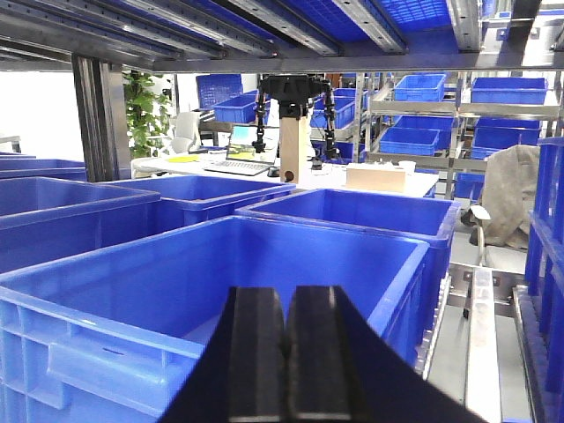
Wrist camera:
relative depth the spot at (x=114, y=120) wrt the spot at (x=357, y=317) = 97.0 centimeters
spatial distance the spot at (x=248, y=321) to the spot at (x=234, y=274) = 61.0 centimeters
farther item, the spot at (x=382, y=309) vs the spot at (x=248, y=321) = the spot at (x=382, y=309)
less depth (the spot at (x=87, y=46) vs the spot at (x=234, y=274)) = the spot at (x=234, y=274)
